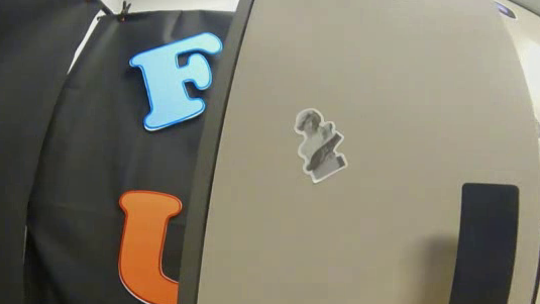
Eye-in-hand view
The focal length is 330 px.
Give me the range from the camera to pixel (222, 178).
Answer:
approx. 0.284 m
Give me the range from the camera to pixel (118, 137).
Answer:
approx. 0.759 m
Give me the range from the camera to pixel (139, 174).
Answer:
approx. 0.735 m
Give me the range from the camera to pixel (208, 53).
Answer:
approx. 0.904 m
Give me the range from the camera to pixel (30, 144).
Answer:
approx. 0.630 m
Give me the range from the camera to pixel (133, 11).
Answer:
approx. 0.971 m
